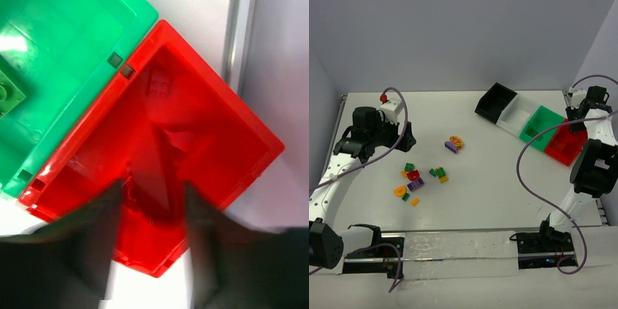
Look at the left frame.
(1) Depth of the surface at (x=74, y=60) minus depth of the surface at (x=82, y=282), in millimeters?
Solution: About 126 mm.
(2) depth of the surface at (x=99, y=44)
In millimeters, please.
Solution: About 206 mm.
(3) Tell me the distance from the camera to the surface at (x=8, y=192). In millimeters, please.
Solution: About 161 mm.
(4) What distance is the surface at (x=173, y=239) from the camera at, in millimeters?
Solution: About 204 mm.
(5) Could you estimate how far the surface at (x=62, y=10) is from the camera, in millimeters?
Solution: About 195 mm.
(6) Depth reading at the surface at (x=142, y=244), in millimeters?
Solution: About 232 mm.
